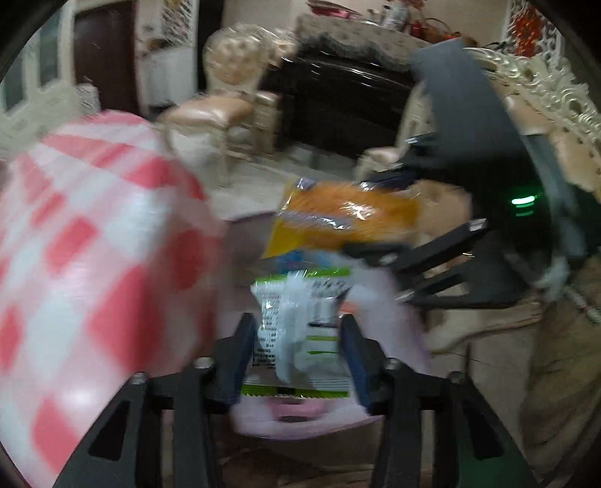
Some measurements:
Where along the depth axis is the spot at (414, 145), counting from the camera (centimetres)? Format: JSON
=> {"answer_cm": 14.3}
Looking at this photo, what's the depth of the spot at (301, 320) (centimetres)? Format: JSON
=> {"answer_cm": 10.0}
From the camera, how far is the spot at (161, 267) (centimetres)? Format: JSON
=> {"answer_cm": 14.7}
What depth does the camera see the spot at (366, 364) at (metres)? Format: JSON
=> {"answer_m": 0.072}
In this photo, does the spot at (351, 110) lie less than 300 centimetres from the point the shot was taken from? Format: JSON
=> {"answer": true}
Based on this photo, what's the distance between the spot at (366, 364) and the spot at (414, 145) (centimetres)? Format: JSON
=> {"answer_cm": 15.6}
